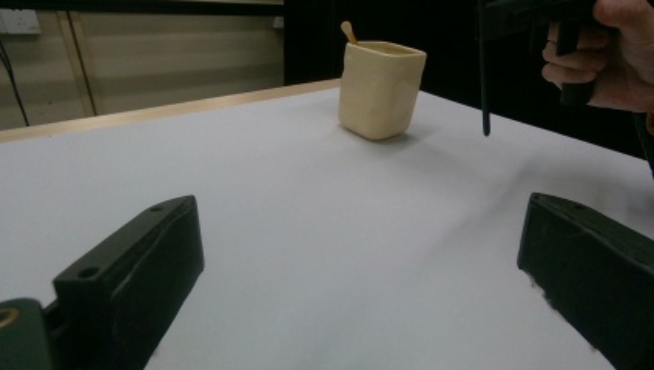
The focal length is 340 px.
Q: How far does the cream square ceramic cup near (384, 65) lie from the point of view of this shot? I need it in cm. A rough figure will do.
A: 38 cm
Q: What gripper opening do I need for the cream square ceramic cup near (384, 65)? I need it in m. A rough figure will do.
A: 0.10 m
